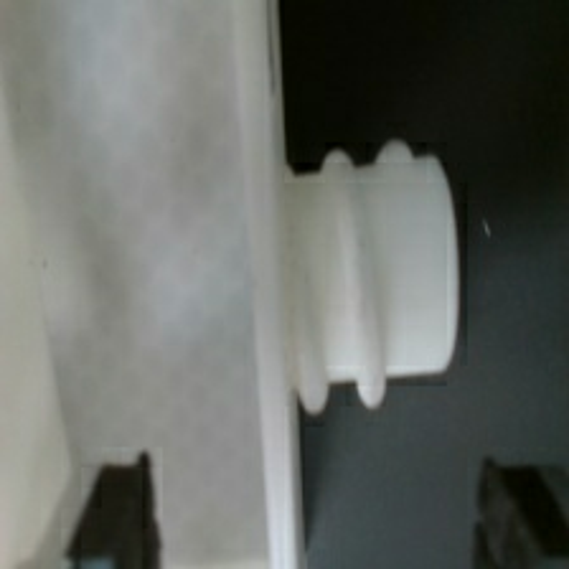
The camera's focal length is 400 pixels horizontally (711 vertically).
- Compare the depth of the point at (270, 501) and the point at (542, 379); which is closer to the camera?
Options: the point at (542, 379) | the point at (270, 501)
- the point at (270, 501)
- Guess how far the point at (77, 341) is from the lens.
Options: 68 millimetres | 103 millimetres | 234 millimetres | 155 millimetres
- 103 millimetres
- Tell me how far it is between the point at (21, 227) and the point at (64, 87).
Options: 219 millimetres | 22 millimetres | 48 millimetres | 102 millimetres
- 22 millimetres
